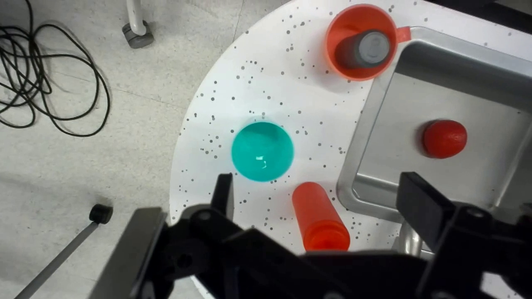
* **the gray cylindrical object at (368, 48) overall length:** 1.7 inches.
